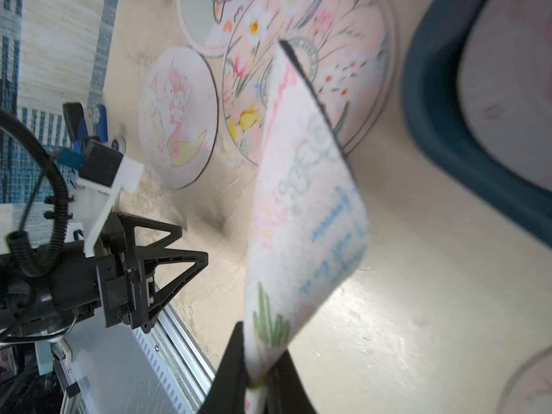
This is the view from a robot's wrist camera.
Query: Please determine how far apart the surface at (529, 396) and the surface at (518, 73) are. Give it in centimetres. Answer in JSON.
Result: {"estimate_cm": 18.9}
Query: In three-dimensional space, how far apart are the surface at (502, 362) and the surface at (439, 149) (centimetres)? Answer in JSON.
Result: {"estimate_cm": 15.6}
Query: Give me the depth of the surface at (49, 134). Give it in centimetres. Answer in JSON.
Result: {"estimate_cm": 46.7}
